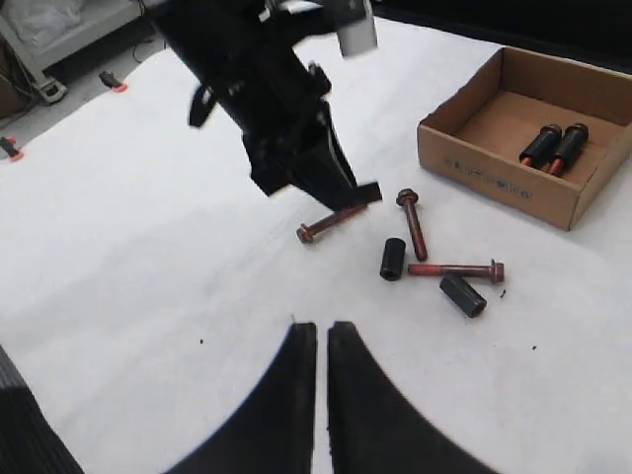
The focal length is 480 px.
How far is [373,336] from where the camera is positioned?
36.9 cm

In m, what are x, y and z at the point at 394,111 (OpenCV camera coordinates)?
(0.084, -0.118, 0.544)

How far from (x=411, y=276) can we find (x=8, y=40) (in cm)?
233.4

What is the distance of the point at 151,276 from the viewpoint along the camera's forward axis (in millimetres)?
453

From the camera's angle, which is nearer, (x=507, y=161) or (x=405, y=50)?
(x=507, y=161)

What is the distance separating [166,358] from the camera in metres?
0.392

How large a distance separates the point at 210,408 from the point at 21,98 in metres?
2.421

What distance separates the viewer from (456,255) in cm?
40.1

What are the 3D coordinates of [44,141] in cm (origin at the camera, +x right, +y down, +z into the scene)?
(-36.9, -9.8, 64.8)

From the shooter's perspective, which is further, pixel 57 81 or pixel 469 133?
pixel 57 81

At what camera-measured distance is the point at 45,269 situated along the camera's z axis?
0.488 meters

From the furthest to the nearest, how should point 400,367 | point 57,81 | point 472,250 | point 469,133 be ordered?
point 57,81, point 469,133, point 472,250, point 400,367

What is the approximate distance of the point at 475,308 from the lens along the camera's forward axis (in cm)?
35.3

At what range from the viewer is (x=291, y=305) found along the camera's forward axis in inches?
15.78

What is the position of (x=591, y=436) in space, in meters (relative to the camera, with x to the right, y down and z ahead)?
(0.167, 0.137, 0.298)

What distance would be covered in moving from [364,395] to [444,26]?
664 mm

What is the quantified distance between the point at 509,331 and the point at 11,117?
8.437 feet

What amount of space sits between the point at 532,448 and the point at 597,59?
455 mm

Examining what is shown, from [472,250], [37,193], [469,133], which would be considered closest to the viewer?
[472,250]

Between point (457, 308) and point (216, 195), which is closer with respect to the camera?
point (457, 308)

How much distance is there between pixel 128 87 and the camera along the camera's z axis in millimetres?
697

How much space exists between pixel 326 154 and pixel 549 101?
32.0 cm

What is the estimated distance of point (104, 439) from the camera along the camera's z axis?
0.358m
